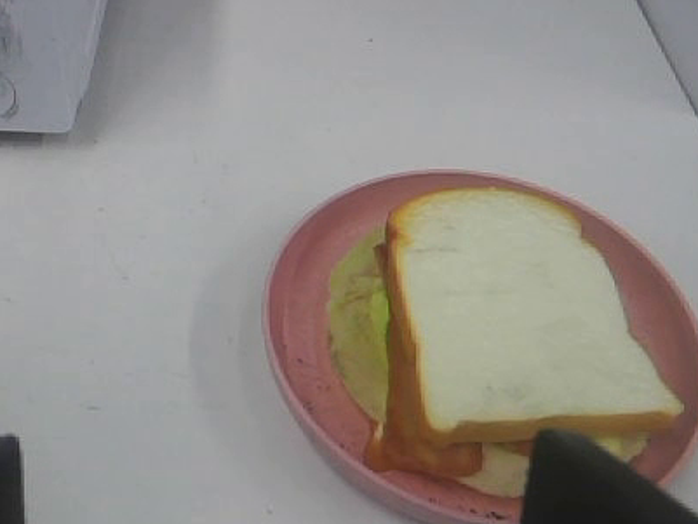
[request] What is the distance between the camera and the surface at x=408, y=75? Measure in m.
[reply] 0.602 meters
[request] Please estimate how far the pink plate at x=303, y=343 lies from the surface at x=234, y=503. Measure in m.
[reply] 0.086 meters
[request] distance camera the surface at x=176, y=342
Measure in m.
[reply] 0.430 meters
[request] What's the z-distance of the sandwich at x=510, y=340 from the camera? Measure in m.
[reply] 0.386 meters
[request] Tell me: the surface at x=512, y=373 or the surface at x=375, y=192, which is nearer the camera?
[reply] the surface at x=512, y=373
